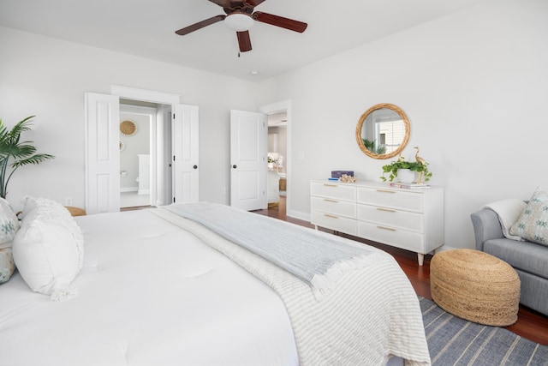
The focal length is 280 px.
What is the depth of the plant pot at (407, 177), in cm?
311.7
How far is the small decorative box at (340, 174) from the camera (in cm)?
395.7
